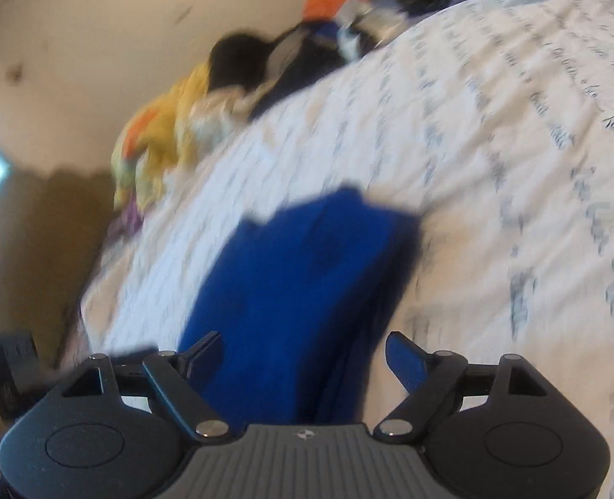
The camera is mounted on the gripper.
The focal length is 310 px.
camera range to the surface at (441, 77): 0.342 metres
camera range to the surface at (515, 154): 0.208 metres
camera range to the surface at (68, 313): 1.096 metres
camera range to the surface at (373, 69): 0.487 metres
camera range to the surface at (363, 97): 0.441 metres
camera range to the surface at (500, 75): 0.270 metres
